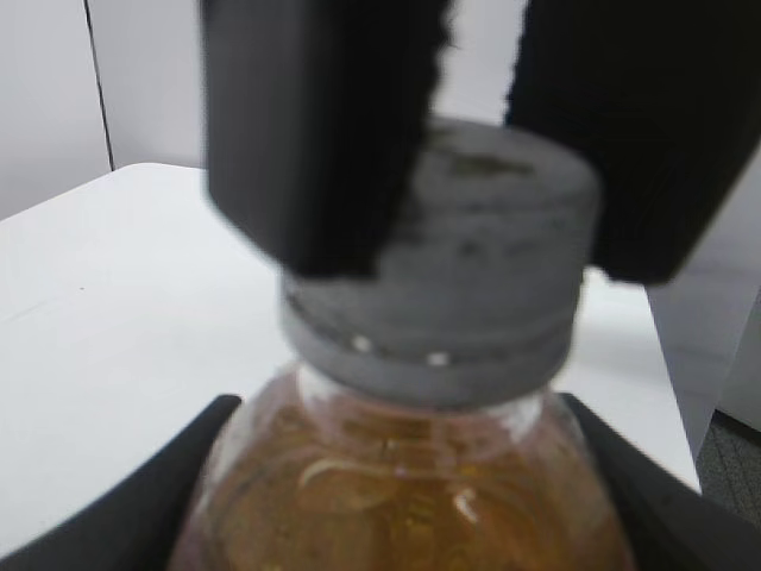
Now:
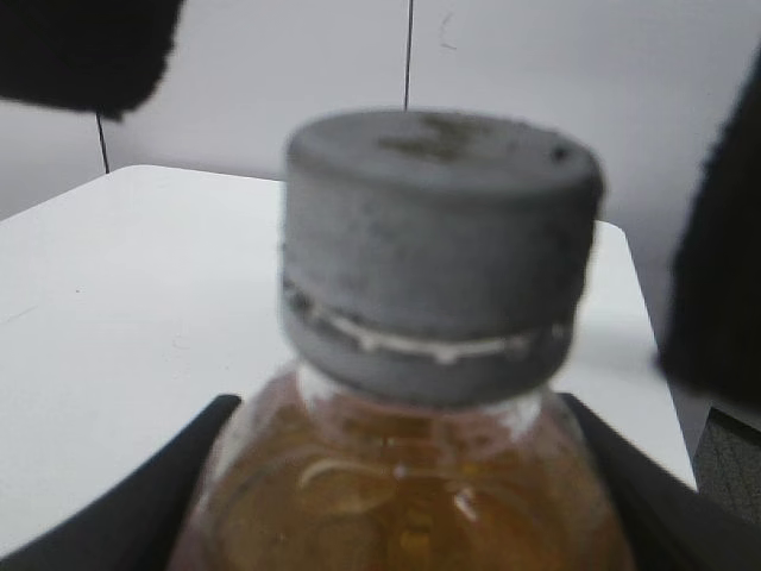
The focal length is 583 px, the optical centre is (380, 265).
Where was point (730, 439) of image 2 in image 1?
[734, 441]
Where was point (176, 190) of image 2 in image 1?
[178, 188]
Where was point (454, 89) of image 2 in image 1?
[457, 87]
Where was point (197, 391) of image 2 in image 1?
[197, 389]
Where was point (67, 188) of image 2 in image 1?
[69, 185]
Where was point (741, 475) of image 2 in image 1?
[744, 477]
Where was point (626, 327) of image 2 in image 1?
[628, 327]
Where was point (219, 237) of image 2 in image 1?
[220, 234]
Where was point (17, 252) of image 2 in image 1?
[18, 249]
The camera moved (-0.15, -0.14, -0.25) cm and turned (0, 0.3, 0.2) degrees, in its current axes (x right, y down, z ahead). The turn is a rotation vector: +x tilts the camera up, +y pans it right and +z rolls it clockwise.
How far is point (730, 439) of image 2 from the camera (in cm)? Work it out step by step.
Match in image 1: (734, 441)
Lens distortion: small
With the camera's turn undone = (734, 441) rotated by (0, -0.3, -0.2) degrees = (730, 439)
Parallax in x = 730 - 730 = 0 px, too small to triangulate
Estimated depth ≈ 129.8 cm
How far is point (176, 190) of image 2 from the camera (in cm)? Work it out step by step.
Match in image 1: (178, 188)
Lens distortion: small
With the camera's turn undone = (178, 188) rotated by (0, -0.3, -0.2) degrees = (174, 189)
Parallax in x = 174 - 176 = -2 px, too small to triangulate
Estimated depth ≈ 63.5 cm
